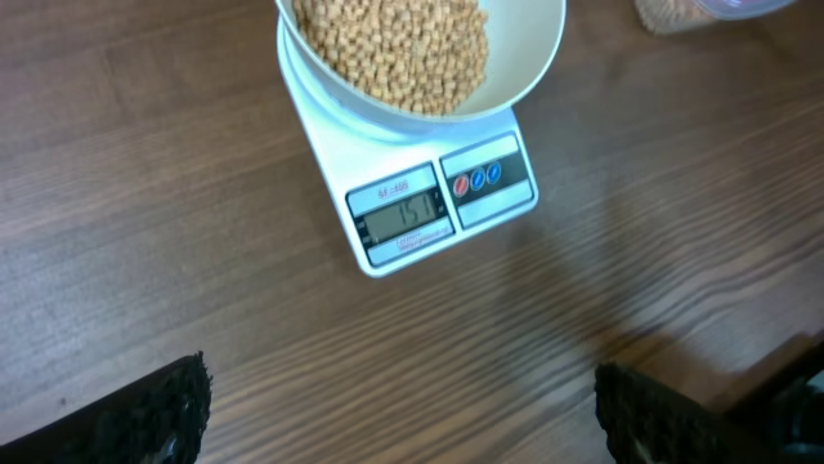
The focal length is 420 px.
Question: left or right for the white bowl @ (524, 26)
Answer: Pretty sure it's right.

Question: You're trying to reach the white kitchen scale @ (428, 187). Move left or right?
Answer: Looks like right.

Question: How far ahead of the fingertips is the white bowl @ (524, 26), measured along the gripper's pointing direction? Roughly is fine.
Answer: Looks like 224 mm.

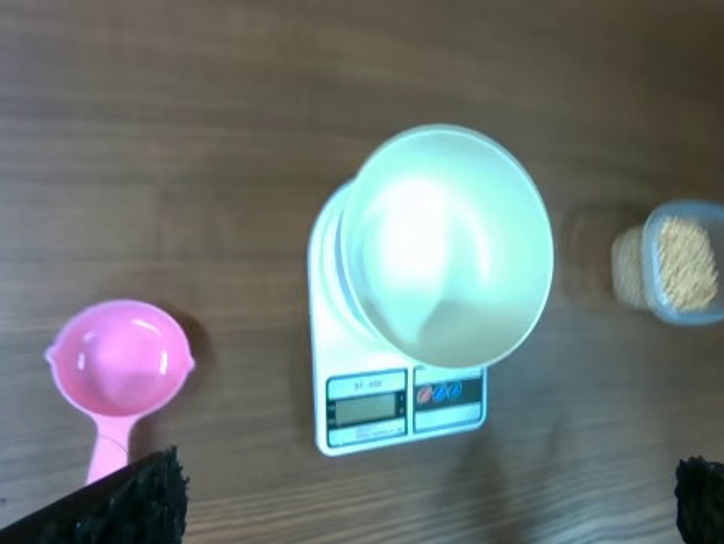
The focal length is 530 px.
Question: left or right for the pink scoop @ (120, 359)
Answer: Pretty sure it's left.

Question: You're trying to reach the white scale @ (389, 400). Move left or right?
Answer: Looks like left.

Question: How far ahead of the fingertips is the white scale @ (389, 400), measured along the gripper's pointing direction? Roughly is fine.
Answer: Looks like 272 mm.

